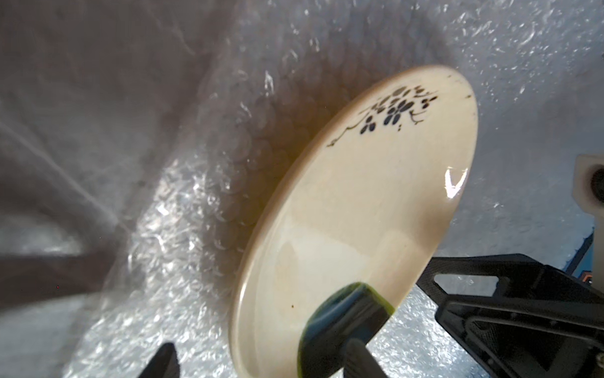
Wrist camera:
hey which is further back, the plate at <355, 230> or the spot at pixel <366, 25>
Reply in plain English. Given the plate at <355, 230> and the spot at pixel <366, 25>, the farther one from the lens is the plate at <355, 230>.
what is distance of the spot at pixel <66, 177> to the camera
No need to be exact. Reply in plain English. The distance from the camera to the spot at pixel <66, 177> is 7 cm.
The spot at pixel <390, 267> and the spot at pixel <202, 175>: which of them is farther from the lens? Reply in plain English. Between the spot at pixel <202, 175> and the spot at pixel <390, 267>, the one that lies farther from the camera is the spot at pixel <390, 267>.
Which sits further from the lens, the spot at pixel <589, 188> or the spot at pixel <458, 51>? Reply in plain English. Looking at the spot at pixel <458, 51> and the spot at pixel <589, 188>, the one further back is the spot at pixel <589, 188>.
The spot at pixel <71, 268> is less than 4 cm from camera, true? nope
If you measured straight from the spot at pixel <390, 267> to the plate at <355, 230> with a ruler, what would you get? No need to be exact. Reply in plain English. Going straight from the spot at pixel <390, 267> to the plate at <355, 230> covers 5 cm.
